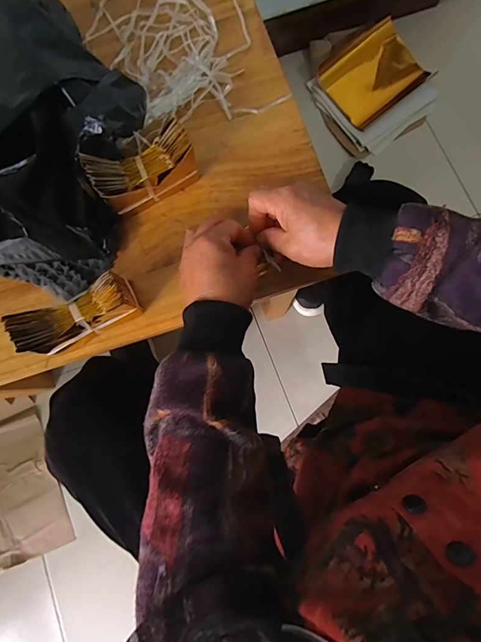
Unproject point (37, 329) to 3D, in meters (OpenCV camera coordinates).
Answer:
(-0.184, 0.007, 0.344)

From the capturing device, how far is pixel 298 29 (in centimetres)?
93.3

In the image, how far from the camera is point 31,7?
0.353 meters

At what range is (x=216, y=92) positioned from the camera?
43.1cm

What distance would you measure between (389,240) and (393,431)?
171 millimetres

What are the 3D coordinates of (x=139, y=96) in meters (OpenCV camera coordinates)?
(-0.104, -0.233, 0.376)

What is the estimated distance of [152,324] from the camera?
40.2 centimetres

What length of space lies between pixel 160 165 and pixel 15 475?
774 mm

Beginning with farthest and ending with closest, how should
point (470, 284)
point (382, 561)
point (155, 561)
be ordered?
1. point (470, 284)
2. point (155, 561)
3. point (382, 561)

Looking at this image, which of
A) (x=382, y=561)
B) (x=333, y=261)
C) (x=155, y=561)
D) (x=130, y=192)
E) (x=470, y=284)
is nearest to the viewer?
(x=382, y=561)

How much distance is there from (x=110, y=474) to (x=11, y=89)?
1.286 feet

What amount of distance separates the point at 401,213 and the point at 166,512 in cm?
27.6

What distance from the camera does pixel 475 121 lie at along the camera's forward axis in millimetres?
1070

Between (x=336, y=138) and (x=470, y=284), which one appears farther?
(x=336, y=138)

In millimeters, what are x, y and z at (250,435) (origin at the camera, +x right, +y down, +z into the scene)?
(8, 84, 282)

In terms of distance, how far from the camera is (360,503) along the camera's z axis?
0.799ft

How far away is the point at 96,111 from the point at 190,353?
0.242m

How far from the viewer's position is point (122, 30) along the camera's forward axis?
1.415ft

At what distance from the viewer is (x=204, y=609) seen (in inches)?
8.27

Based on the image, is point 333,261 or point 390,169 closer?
point 333,261

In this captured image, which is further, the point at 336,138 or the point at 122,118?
the point at 336,138

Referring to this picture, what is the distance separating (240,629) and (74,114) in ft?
1.353

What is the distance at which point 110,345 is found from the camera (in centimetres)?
39.8
